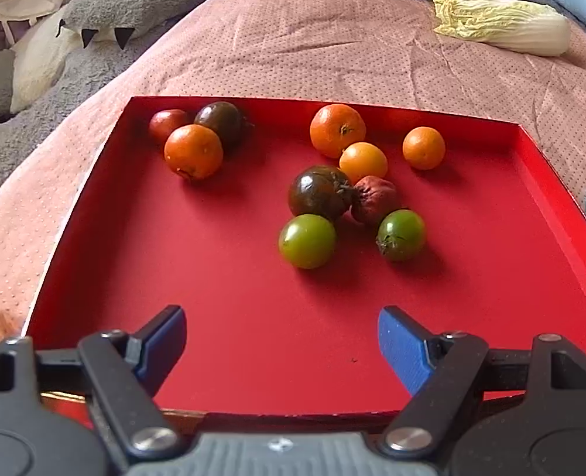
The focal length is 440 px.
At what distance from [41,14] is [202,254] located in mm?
1099

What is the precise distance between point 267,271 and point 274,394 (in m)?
0.076

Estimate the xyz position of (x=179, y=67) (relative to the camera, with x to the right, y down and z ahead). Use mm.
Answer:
(-115, -172, 404)

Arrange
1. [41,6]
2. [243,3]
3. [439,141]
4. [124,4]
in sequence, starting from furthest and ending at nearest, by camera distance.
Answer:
[41,6] → [124,4] → [243,3] → [439,141]

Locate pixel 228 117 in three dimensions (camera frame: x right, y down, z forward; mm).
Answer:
(-46, -86, 301)

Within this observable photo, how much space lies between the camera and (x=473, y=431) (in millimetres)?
60

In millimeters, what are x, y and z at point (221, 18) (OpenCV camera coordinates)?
(-91, -279, 500)

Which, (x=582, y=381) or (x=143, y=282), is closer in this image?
(x=582, y=381)

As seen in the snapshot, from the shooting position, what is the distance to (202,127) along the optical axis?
27.8 cm

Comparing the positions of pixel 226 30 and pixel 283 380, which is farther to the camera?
pixel 226 30

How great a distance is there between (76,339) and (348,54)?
39.5 cm

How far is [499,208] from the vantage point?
30.4cm

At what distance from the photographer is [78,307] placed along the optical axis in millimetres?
212

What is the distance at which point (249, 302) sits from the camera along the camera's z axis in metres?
0.233

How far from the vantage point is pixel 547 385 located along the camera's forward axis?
0.071 meters

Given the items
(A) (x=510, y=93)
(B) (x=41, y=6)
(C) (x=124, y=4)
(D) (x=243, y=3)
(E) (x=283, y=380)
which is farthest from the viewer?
(B) (x=41, y=6)

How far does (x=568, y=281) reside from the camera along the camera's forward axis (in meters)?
0.259

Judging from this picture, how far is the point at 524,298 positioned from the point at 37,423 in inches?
10.62

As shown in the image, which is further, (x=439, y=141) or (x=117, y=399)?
(x=439, y=141)

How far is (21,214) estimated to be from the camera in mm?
272

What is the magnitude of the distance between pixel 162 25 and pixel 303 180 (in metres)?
0.747

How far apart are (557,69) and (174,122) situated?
0.509 meters

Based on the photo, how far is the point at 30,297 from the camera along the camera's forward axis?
220 millimetres
